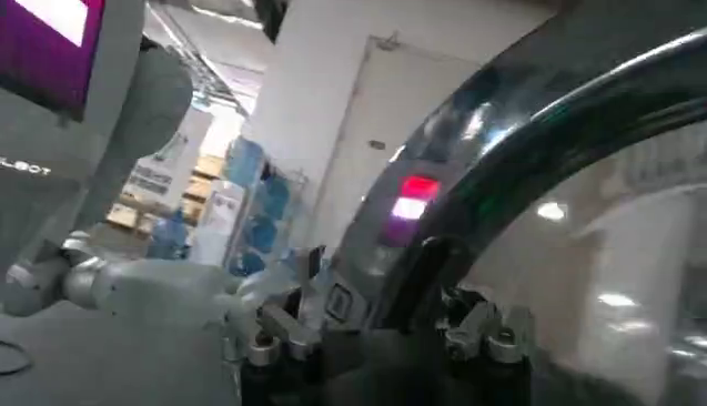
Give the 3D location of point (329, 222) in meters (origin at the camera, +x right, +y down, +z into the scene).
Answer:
(-0.218, 0.175, 3.246)

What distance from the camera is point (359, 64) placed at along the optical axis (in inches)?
131.13

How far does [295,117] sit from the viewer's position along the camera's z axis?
332.4cm

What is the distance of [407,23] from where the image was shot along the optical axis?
131.18 inches

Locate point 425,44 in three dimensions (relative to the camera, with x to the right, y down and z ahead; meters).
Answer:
(0.659, -1.440, 3.308)

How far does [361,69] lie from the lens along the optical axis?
334.6 cm

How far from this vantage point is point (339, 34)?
11.034 feet

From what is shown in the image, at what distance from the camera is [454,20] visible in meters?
3.309

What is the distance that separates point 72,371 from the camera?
1.078 meters

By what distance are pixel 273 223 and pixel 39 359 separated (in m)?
1.895

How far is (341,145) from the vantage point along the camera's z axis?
129.62 inches

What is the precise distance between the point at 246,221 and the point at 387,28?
7.063 ft

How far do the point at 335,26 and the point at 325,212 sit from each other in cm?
173.2

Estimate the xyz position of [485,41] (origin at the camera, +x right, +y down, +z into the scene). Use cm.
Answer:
(120.0, -146.3, 327.9)

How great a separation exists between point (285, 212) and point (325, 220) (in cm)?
37.9

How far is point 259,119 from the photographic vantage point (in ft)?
10.975

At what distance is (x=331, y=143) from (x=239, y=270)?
1.346 m

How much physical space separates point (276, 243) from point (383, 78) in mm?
1761
